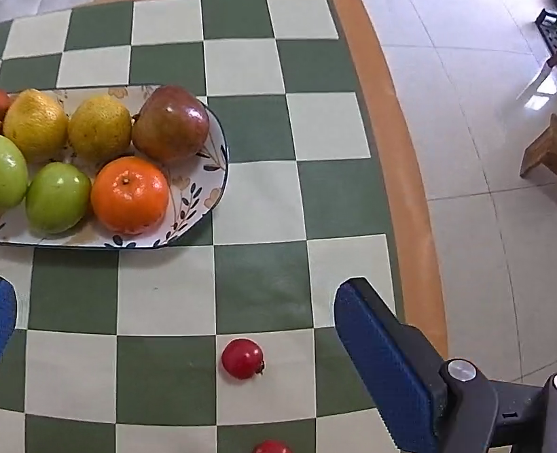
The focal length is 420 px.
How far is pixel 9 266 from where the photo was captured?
0.321m

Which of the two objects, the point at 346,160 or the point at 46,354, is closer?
the point at 46,354

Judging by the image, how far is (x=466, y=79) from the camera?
1432 millimetres

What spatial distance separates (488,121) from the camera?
4.539 feet

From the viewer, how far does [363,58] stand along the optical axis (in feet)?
1.453

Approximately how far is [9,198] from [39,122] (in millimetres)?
74

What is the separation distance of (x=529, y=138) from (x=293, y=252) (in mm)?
1458

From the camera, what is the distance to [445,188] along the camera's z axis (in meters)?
1.261

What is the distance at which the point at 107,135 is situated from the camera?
0.319 metres

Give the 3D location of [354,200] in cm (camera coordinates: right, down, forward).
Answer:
(7.2, -2.3, 38.8)

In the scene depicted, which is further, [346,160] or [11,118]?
[346,160]

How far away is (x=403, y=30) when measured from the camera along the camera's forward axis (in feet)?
4.812

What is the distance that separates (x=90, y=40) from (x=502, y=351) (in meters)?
1.310

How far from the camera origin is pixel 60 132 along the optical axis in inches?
12.59

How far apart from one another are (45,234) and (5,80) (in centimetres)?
21.2

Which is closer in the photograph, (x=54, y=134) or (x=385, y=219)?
(x=54, y=134)

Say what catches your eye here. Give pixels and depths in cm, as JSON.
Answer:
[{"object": "green-and-cream checkered tabletop", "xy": [157, 295], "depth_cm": 33.7}]

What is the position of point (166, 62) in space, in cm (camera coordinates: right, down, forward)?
(-11.5, -17.4, 40.9)
